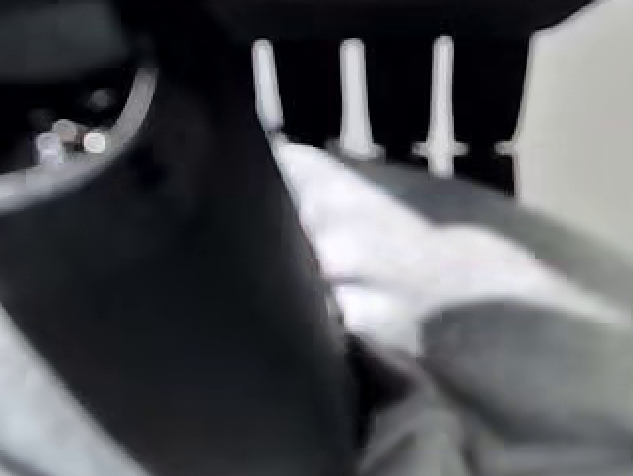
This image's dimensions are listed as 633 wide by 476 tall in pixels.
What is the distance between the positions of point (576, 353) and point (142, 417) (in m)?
0.068

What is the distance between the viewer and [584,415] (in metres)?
0.103

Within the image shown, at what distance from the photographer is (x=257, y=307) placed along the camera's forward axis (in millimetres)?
73

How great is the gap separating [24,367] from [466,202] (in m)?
0.092

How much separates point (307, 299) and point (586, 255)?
0.202ft

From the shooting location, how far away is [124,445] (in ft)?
0.277

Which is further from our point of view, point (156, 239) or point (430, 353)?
point (430, 353)

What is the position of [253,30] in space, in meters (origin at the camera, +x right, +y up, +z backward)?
(-0.007, 0.022, -0.063)

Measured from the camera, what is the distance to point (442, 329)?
10.7 centimetres

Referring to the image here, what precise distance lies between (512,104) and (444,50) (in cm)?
2.1

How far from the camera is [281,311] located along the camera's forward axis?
77 mm

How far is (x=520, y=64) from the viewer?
12.6cm

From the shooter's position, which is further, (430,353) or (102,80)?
(430,353)

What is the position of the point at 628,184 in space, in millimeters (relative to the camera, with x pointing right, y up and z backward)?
(238, 41, -439)

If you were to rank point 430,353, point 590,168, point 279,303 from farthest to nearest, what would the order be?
point 590,168 → point 430,353 → point 279,303

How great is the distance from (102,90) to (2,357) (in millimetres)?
84

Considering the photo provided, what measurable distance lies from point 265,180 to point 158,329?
20 mm

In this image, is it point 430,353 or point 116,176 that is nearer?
point 116,176

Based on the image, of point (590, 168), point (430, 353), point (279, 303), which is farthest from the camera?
point (590, 168)

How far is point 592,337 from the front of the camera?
9.9 centimetres

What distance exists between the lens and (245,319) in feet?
0.240

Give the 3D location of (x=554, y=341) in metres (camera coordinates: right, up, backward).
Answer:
(0.040, -0.017, -0.100)

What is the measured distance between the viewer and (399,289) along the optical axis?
11.1 cm
